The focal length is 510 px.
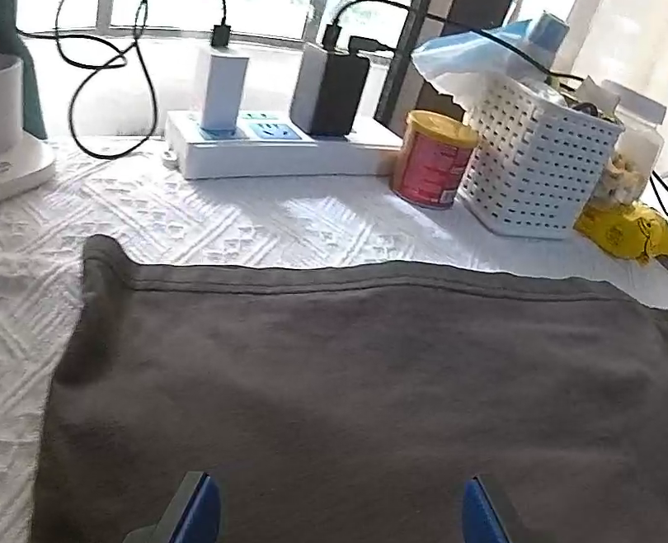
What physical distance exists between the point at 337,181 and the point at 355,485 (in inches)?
10.31

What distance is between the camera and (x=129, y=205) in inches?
11.51

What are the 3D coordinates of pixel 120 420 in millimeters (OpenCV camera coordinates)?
(-75, 50, 161)

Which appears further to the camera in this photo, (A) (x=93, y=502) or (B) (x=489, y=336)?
(B) (x=489, y=336)

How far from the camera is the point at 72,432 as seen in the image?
151 mm

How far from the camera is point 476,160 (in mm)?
393

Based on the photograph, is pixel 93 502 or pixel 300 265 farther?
pixel 300 265

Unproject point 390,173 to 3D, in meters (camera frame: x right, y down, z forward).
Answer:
(0.046, -0.082, 0.415)

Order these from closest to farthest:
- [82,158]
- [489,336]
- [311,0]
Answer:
1. [489,336]
2. [82,158]
3. [311,0]

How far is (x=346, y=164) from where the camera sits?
392 mm

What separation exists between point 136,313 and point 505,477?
172 mm

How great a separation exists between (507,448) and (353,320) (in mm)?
91

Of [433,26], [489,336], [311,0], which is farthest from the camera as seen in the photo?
[311,0]

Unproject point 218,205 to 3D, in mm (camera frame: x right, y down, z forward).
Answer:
(-72, -43, 315)

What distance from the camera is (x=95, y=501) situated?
135mm

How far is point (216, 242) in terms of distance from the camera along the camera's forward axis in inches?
11.08

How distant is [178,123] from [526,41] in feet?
0.866

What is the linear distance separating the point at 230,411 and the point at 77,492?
0.063 m

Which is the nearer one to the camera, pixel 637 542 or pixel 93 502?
pixel 93 502

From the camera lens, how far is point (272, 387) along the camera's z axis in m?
0.191

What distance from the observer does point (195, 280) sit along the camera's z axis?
0.242m

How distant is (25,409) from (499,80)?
371 millimetres

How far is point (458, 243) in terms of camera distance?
35.1cm
